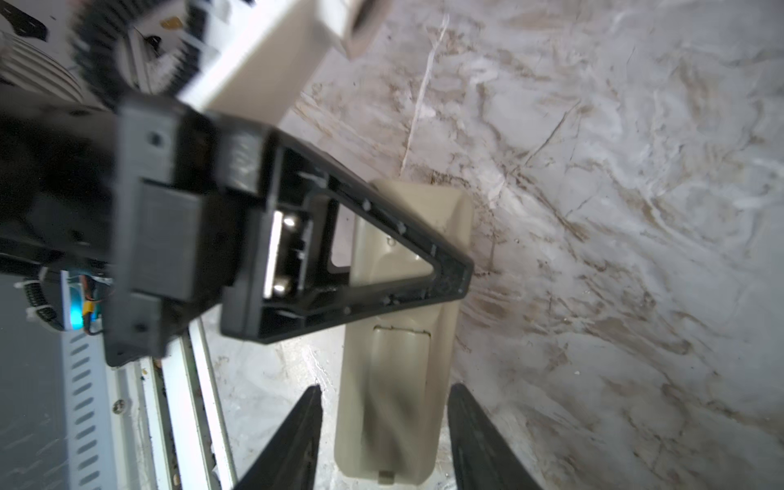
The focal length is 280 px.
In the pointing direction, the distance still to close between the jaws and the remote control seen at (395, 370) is 2 cm.
